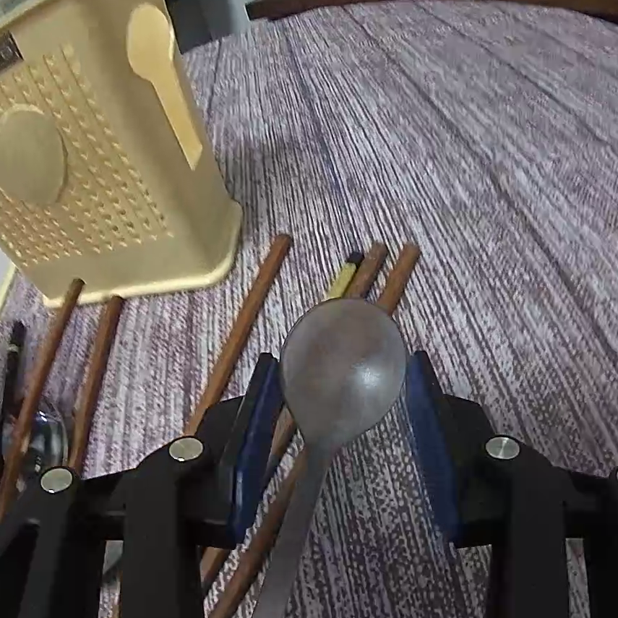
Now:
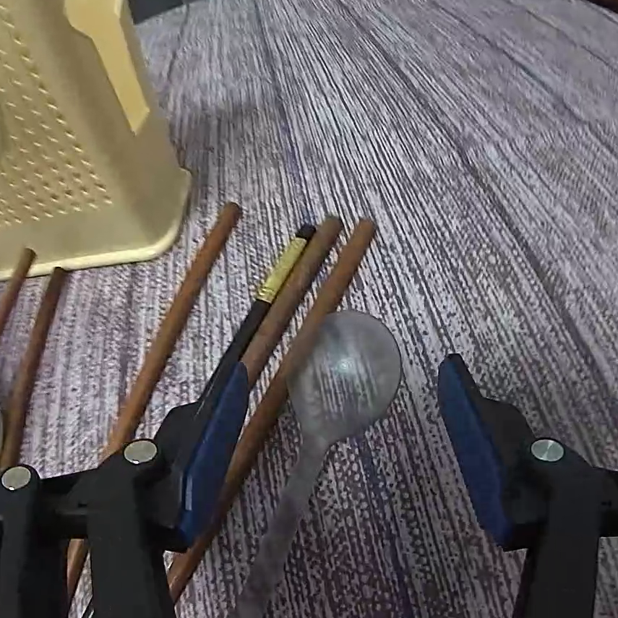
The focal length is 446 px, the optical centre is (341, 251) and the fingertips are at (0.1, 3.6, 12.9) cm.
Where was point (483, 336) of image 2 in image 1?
[520, 347]
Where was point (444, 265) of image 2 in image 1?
[483, 284]
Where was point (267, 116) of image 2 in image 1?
[310, 149]
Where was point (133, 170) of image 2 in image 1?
[191, 204]
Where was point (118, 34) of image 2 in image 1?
[173, 77]
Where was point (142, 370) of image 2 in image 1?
[205, 389]
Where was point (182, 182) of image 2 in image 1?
[234, 214]
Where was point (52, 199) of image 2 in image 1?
[113, 231]
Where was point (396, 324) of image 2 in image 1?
[441, 339]
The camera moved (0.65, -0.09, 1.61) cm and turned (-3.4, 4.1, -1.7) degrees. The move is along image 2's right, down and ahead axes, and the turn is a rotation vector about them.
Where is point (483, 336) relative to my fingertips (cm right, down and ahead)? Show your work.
In image 1: (520, 347)
Lens distortion: too large to triangulate
Depth ≈ 14.7 cm
Right of the camera ≈ 4.9 cm
Down from the camera ≈ 2.9 cm
From the fingertips = (right, down, depth) − fingertips = (4.9, 2.9, 14.7) − (0.1, 3.6, 12.9) = (4.8, -0.7, 1.8) cm
Between the fingers? no
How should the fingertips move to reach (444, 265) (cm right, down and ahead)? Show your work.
In image 1: (483, 284)
Lens distortion: small
Corrected for the turn = (483, 284) rotated by (3.4, -4.1, 1.7) degrees = (448, 261)
Shift in x = 448 − 444 = 4 px, too small to triangulate
Depth ≈ 16.9 cm
Right of the camera = (x − centre x) × depth / focal length = (444 − 341) × 16.9 / 446 = 3.9 cm
Down from the camera = (y − centre y) × depth / focal length = (265 − 251) × 16.9 / 446 = 0.5 cm
From the fingertips = (right, down, depth) − fingertips = (3.9, 0.5, 16.9) − (0.1, 3.6, 12.9) = (3.8, -3.1, 4.0) cm
Between the fingers? no
